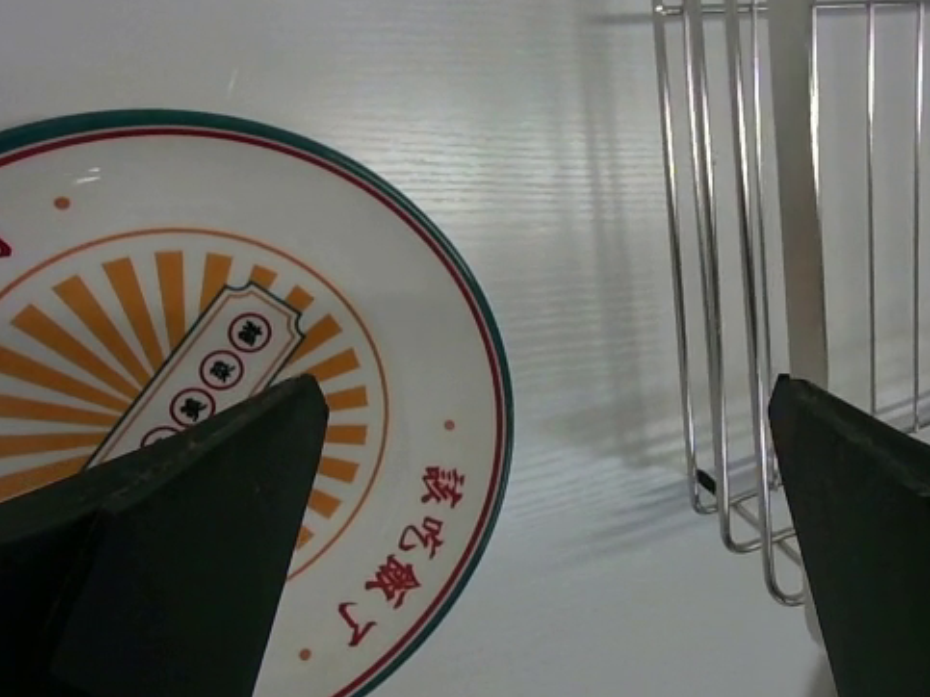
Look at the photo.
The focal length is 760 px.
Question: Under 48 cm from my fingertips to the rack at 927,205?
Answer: Yes

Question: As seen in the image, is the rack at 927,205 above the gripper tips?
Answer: Yes.

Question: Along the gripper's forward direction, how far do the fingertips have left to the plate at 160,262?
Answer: 67 mm along the approach axis.

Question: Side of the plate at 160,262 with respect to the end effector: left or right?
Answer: Left, I think.

